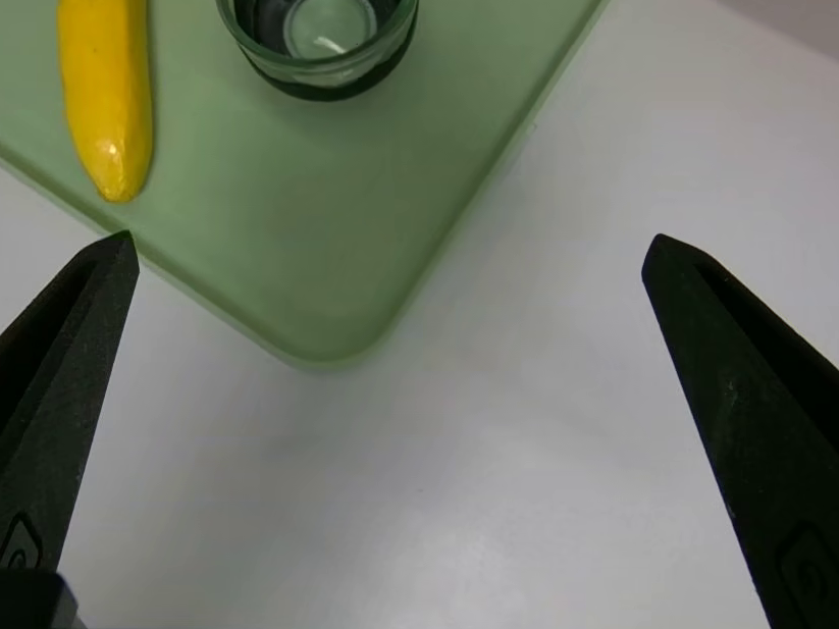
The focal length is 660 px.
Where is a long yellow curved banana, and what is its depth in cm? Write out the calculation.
Pixel: (118, 79)
Opposite edges: (59, 52), (147, 58)
Size in pixels = sqrt((147 - 59)^2 + (58 - 52)^2) = 88 px
True size ≈ 3.4 cm
Depth = focal length * true size / size in pixels = 660 * 3.4 / 88 = 25.5 cm
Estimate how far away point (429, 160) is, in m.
0.284
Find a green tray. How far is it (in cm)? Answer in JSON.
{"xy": [296, 211], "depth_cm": 28.8}
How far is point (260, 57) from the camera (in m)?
0.242
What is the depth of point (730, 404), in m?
0.090
